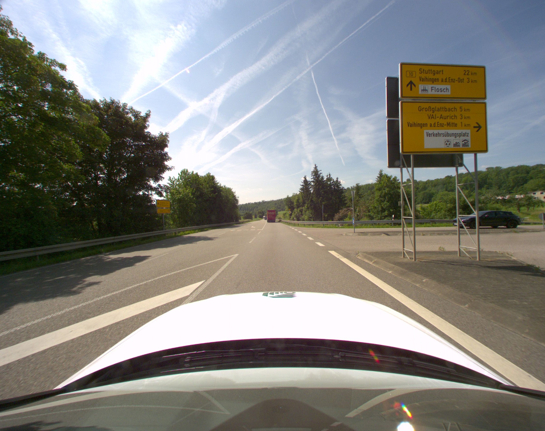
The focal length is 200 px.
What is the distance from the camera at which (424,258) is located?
630 cm

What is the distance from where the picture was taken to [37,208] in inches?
378

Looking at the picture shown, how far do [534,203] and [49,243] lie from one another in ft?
377

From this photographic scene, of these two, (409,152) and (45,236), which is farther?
(45,236)

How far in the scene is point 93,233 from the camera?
14474mm

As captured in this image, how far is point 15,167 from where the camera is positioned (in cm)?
847

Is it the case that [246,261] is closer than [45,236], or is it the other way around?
[246,261]

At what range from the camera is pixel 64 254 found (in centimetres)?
924

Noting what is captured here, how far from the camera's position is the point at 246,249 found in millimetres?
9309

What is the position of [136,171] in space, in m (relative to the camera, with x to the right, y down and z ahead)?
(-10.77, -3.26, 15.75)

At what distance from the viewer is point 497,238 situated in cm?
1183

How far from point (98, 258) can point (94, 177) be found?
443 inches

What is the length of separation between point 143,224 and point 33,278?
42.5 feet

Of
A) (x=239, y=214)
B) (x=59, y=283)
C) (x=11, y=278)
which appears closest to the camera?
(x=59, y=283)

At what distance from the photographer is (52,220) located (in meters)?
9.93

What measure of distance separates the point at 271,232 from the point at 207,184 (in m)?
21.1

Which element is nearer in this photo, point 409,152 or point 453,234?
point 409,152

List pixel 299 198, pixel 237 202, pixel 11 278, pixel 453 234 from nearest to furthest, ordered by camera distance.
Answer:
pixel 11 278
pixel 453 234
pixel 237 202
pixel 299 198

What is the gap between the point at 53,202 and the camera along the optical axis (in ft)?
35.2

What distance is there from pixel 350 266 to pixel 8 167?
45.3ft

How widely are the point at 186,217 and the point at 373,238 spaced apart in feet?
83.7

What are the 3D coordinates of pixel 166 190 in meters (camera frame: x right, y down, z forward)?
(-11.21, -2.43, 20.84)

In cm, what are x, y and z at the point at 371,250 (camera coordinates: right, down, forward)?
(399, 149, 857)
